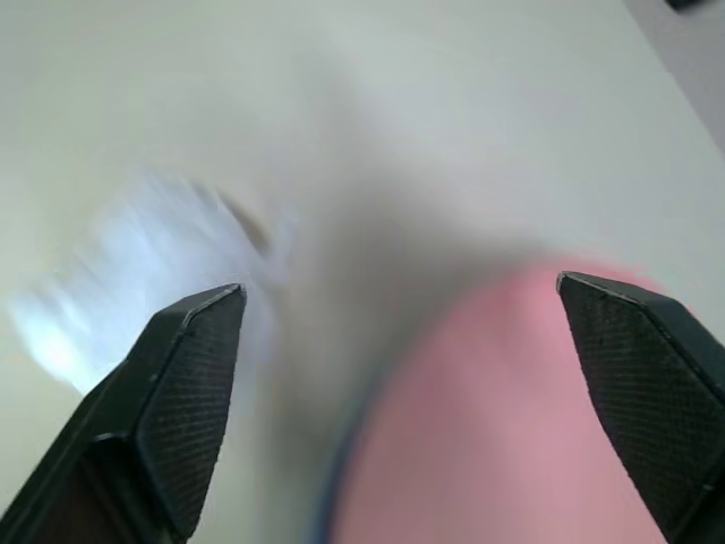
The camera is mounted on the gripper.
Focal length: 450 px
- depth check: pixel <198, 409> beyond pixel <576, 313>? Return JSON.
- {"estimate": false}
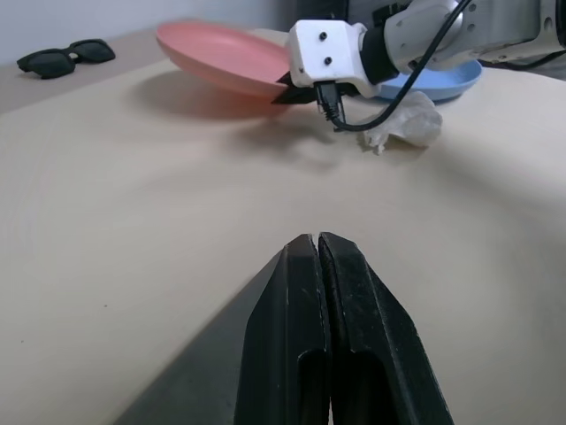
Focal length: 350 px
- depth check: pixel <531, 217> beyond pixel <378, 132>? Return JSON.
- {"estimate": false}
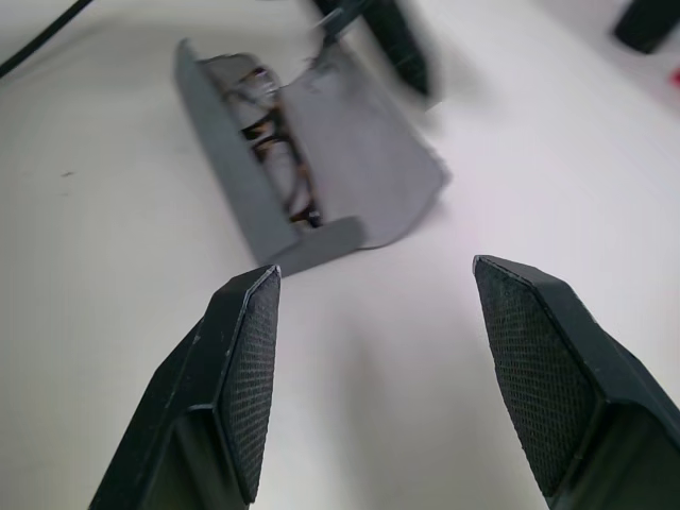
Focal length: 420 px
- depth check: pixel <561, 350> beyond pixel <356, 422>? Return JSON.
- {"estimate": false}
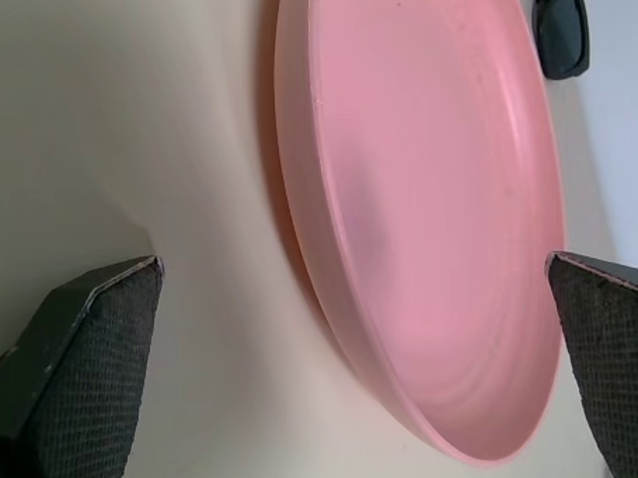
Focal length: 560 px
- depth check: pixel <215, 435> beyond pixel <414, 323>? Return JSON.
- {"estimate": false}
